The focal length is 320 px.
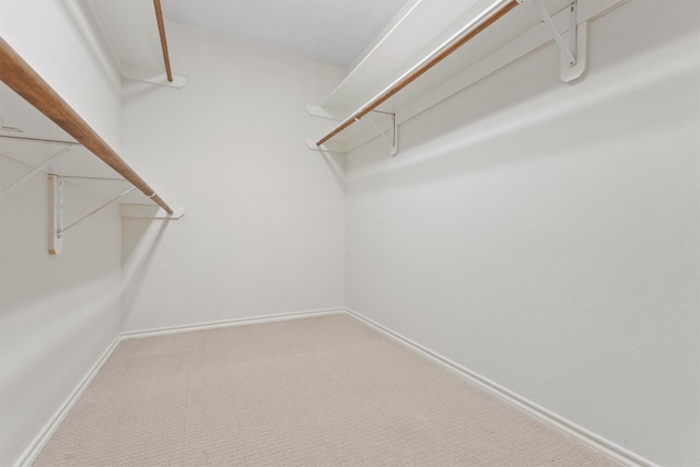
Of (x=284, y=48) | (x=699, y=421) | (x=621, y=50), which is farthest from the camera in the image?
(x=284, y=48)

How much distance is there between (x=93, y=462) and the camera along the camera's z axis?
3.40 ft

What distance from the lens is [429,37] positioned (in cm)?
189

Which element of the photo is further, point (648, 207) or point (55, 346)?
point (55, 346)

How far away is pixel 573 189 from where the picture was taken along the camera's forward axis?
1173mm

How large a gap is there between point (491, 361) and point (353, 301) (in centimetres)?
145

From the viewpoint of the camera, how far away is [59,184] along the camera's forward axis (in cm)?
125

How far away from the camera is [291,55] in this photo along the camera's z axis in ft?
8.94

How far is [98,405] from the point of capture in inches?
53.5

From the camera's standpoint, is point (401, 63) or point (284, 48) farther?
point (284, 48)

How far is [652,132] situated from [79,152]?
5.36 feet

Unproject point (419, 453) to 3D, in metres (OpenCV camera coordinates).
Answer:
(0.23, 0.73, 1.08)

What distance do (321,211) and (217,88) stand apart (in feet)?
4.12

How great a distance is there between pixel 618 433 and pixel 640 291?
1.54 ft

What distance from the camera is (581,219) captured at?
1.15 meters

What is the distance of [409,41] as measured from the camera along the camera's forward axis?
1888mm

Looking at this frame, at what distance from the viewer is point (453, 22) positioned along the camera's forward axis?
1.78 meters

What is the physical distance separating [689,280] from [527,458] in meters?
0.72

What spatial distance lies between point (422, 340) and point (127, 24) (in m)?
2.44

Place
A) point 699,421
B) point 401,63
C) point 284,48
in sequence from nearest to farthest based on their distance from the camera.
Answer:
point 699,421 → point 401,63 → point 284,48

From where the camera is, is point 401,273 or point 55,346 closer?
point 55,346

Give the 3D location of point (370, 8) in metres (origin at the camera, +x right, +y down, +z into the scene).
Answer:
(0.14, -1.55, 2.22)

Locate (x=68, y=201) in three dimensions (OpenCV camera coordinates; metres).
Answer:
(-1.19, -0.13, 1.36)
